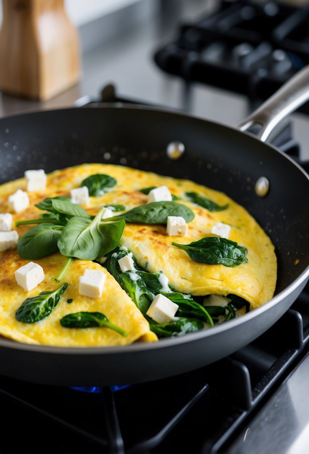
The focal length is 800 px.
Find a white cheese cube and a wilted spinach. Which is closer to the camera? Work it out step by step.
White cheese cube: at (162, 309), depth ≈ 51.1 cm
Wilted spinach: at (155, 213), depth ≈ 58.5 cm
Compare the depths: 51.1 < 58.5
Closer: white cheese cube
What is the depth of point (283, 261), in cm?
59.6
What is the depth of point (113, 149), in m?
0.71
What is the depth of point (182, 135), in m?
0.69
